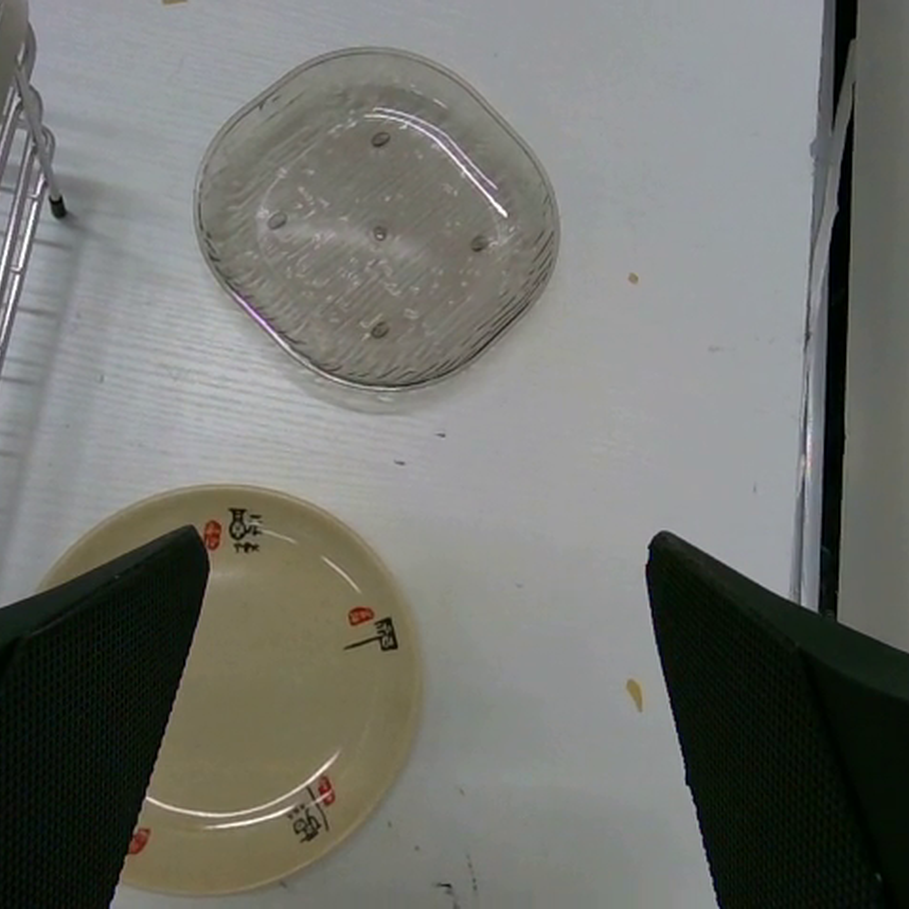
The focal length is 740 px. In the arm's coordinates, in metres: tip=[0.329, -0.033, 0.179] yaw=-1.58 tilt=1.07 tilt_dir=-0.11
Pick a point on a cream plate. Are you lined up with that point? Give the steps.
Cream plate: at (239, 692)
Where the gripper would land if lowered vertically: (371, 571)
Gap right in the image: about -0.051 m
Gap up in the image: about -0.048 m
Image right, in the arm's axes = (cos(yaw), sin(yaw)) = (cos(-1.58), sin(-1.58)) = (-0.009, -1.000)
Image up, in the arm's axes = (-sin(yaw), cos(yaw)) = (1.000, -0.009)
Move = gap right * image right + gap up * image up = -0.051 * (-0.009, -1.000) + (-0.048) * (1.000, -0.009) = (-0.048, 0.051) m
Goal = tip + move = (0.329, -0.033) + (-0.048, 0.051) = (0.281, 0.018) m
Length of the move = sqrt((-0.048)^2 + 0.051^2) = 0.070 m
Lined up (within 0.02 m)? 0.070 >= 0.02, so no
